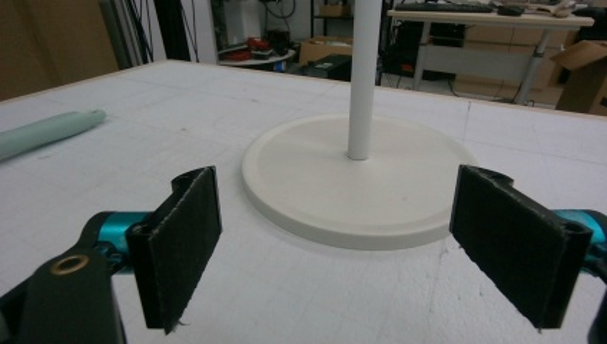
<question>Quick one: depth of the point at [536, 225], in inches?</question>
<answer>2.7 in</answer>
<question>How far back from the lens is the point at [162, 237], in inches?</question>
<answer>2.6 in</answer>
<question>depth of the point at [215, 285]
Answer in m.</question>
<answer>0.180 m</answer>
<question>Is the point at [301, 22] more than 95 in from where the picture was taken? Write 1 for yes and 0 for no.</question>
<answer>1</answer>
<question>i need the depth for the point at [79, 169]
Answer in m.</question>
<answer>0.293 m</answer>
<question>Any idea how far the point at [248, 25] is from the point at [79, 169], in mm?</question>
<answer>3098 mm</answer>
